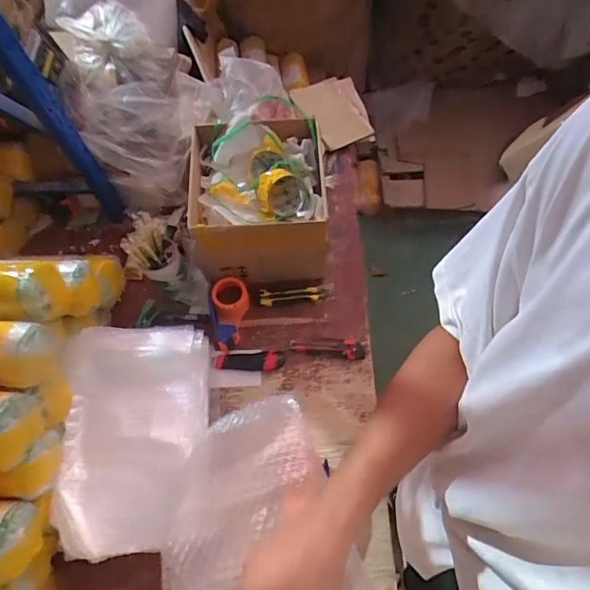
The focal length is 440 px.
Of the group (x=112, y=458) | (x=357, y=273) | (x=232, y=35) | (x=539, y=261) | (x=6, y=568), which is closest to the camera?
(x=539, y=261)

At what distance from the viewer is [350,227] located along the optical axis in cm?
106.2

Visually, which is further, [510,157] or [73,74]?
[510,157]

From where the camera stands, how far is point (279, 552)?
39.2cm

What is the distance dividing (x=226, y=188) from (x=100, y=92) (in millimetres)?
391

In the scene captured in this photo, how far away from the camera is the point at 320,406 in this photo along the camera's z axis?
868mm

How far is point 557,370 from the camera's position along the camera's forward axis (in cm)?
27.9

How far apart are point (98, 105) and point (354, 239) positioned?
2.065 ft

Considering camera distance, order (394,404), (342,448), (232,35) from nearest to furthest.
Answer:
(394,404) < (342,448) < (232,35)

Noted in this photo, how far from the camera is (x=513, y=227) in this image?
13.55 inches

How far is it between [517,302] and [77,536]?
686 mm

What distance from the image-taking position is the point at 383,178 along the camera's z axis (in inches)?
75.15

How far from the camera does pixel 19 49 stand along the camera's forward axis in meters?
0.680

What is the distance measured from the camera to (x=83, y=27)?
35.84 inches

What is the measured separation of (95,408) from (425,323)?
4.553 ft

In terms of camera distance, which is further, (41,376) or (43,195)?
(43,195)

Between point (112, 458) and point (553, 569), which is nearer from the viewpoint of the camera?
point (553, 569)

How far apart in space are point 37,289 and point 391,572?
0.727 metres

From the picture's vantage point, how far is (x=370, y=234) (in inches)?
71.40

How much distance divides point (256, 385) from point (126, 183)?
1.835ft

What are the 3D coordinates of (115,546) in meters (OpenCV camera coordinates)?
(-0.268, 0.377, 0.658)

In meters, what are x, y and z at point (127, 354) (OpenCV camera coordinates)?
(-0.293, 0.103, 0.768)

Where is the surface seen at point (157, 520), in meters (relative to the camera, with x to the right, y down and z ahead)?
(-0.215, 0.352, 0.686)
